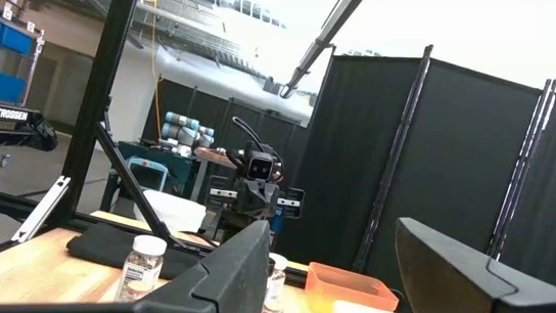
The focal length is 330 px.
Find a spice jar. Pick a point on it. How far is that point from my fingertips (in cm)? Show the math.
Where the fingertips would meet: pixel (330, 232), depth ~ 10.9 cm
Spice jar: pixel (144, 261), depth ~ 46.0 cm
Forward = object depth - fingertip depth = 46.0 - 10.9 = 35.1 cm
Right of the fingertips ~ -22.5 cm
Down from the fingertips ~ 10.1 cm
Straight-line distance = sqrt(forward**2 + right**2 + down**2) = sqrt(35.1**2 + (-22.5)**2 + 10.1**2) = 42.9 cm
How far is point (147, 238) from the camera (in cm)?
48.0
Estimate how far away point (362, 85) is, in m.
1.610
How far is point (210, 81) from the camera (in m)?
4.270
